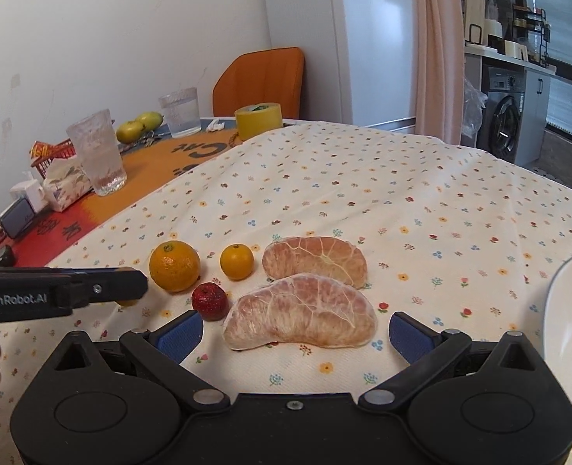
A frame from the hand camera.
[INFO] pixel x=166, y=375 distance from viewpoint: 6.1 cm
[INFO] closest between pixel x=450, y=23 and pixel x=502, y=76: pixel x=450, y=23
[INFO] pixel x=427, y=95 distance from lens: 93.9 cm
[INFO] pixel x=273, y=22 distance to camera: 100.9 cm
